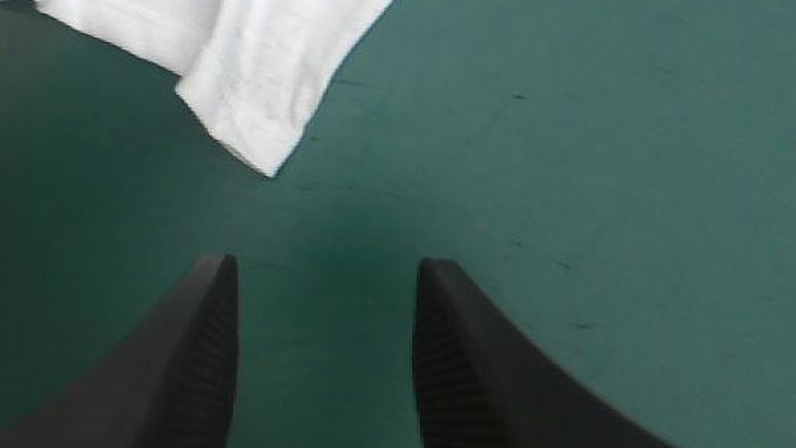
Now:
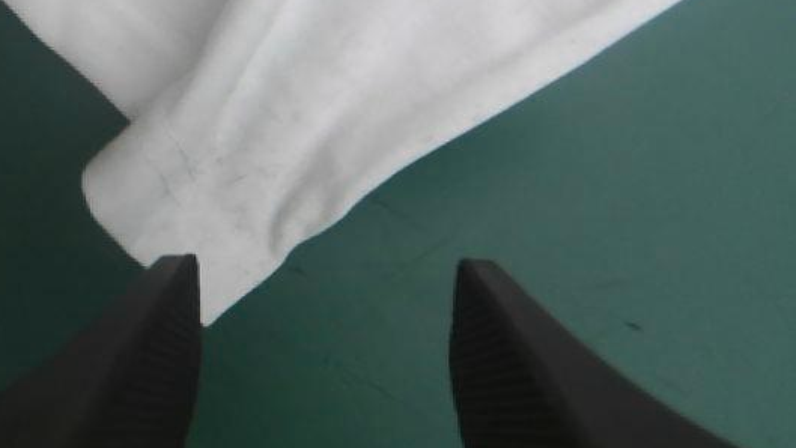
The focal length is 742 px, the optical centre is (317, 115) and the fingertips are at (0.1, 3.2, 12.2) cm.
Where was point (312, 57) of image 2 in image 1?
[278, 13]
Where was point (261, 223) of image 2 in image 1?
[282, 112]
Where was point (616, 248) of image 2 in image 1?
[486, 55]
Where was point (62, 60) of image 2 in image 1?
[147, 61]
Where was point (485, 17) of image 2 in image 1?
out of view
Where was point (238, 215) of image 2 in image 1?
[267, 109]
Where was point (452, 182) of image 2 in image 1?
[379, 54]
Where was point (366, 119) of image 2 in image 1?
[319, 36]
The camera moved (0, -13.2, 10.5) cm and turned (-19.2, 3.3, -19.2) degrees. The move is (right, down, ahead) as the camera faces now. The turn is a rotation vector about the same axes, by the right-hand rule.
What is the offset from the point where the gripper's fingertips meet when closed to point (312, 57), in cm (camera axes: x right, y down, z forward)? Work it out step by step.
Same point in image 1: (278, 13)
Lens distortion: small
Without the rotation = (278, 13) rotated by (19.2, -3.3, 19.2) degrees = (313, -276)
Disparity in y = -276 - 57 = -333 px
Pixels from centre = -276 - 115 = -391 px
Depth = (focal length * move down - pixels from centre * move ahead) / disparity = (742 * (-13.2) - (-391) * 10.5) / (-333) = (-9794.4 - (-4105.5)) / (-333) = -5688.9 / (-333) = 17.1 cm
Right of the camera = (x - centre x) * depth / focal length = (312 - 317) * 17.1 / 742 = -0.1 cm
Down from the camera = (y - centre y) * depth / focal length = (57 - 115) * 17.1 / 742 = -1.3 cm
From the fingertips = (right, down, depth) - fingertips = (-0.1, -1.3, 17.1) - (0.1, 3.2, 12.2) = (-0.2, -4.5, 4.9) cm
Between the fingers? no
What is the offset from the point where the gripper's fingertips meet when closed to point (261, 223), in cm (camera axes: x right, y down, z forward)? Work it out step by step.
Same point in image 1: (282, 112)
Lens distortion: small
Without the rotation = (282, 112) rotated by (19.2, -3.3, 19.2) degrees = (283, -162)
Disparity in y = -162 - 223 = -385 px
Pixels from centre = -162 - 115 = -277 px
Depth = (focal length * move down - pixels from centre * move ahead) / disparity = (742 * (-13.2) - (-277) * 10.5) / (-385) = (-9794.4 - (-2908.5)) / (-385) = -6885.9 / (-385) = 17.9 cm
Right of the camera = (x - centre x) * depth / focal length = (261 - 317) * 17.9 / 742 = -1.4 cm
Down from the camera = (y - centre y) * depth / focal length = (223 - 115) * 17.9 / 742 = 2.6 cm
From the fingertips = (right, down, depth) - fingertips = (-1.4, 2.6, 17.9) - (0.1, 3.2, 12.2) = (-1.5, -0.6, 5.7) cm
Between the fingers? no
